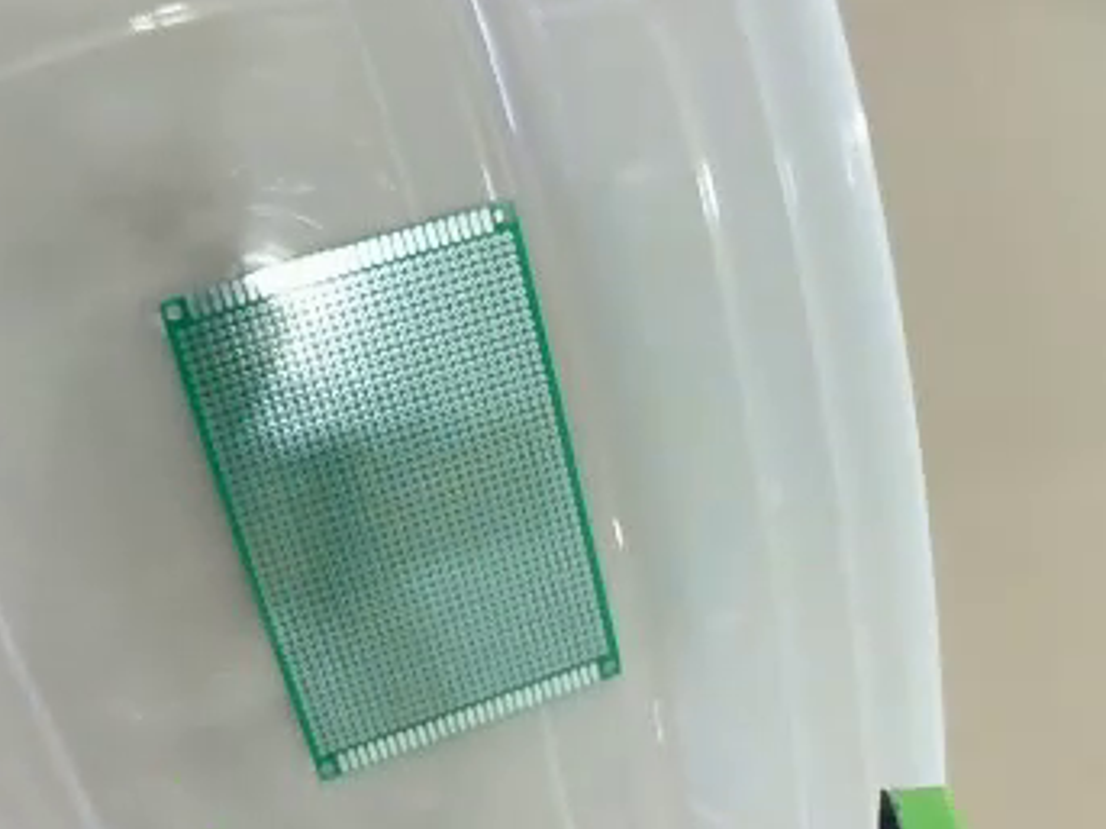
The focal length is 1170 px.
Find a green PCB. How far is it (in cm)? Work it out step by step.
Location: (369, 385)
Opposite edges: (334, 249), (486, 722)
Apparent size = sqrt((486 - 334)**2 + (722 - 249)**2) = 497 px
Real size ~ 12.1 cm
Depth = focal length * real size / apparent size = 1170 * 12.1 / 497 = 28.5 cm
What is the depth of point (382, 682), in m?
0.28
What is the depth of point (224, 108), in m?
0.24
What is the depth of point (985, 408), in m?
0.30
